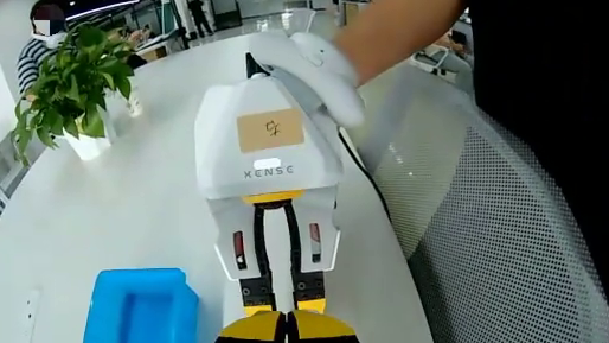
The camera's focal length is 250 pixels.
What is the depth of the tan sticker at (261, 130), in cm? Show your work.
Real span: about 2.4 cm
Edges: (239, 134), (302, 125)
Span in pixels = sqrt((302 - 239)^2 + (134 - 125)^2) = 64 px
Depth = focal length * real span / span in pixels = 250 * 2.4 / 64 = 9.4 cm
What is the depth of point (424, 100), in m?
0.274
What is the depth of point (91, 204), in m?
0.393
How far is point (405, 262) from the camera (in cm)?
24.8
